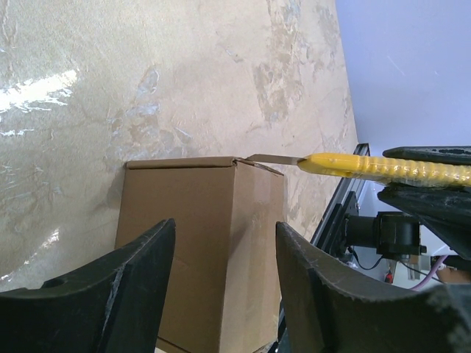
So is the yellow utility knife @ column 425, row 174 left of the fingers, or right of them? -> right
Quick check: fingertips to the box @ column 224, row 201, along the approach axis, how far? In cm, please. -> 1.3
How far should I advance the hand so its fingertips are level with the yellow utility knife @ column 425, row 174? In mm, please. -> 5
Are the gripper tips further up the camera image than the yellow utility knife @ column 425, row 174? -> no
